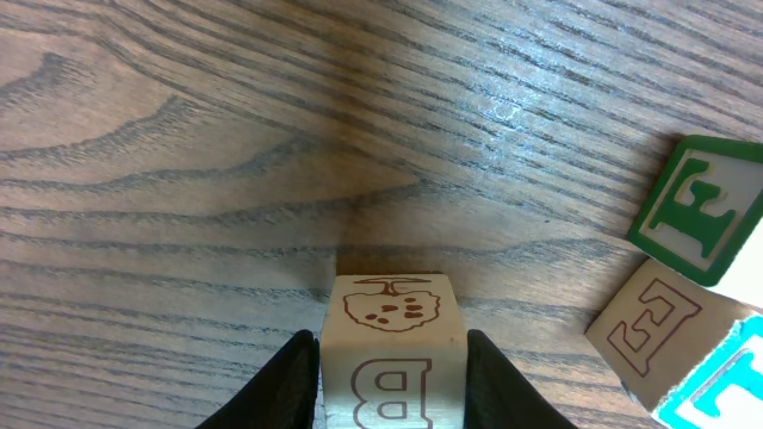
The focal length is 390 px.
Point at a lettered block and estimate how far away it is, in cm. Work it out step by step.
Position in the image: (394, 337)
Edge pixels: (321, 351), (466, 351)
Span in the image = 466 - 321 = 145 px
True span ≈ 3.1 cm
Depth = focal length * true span / span in the image = 390 * 3.1 / 145 = 8.3 cm
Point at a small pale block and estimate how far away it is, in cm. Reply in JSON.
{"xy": [698, 225], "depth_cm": 8.1}
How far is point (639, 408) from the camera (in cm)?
11.8
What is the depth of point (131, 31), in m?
0.09
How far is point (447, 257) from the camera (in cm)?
10.5
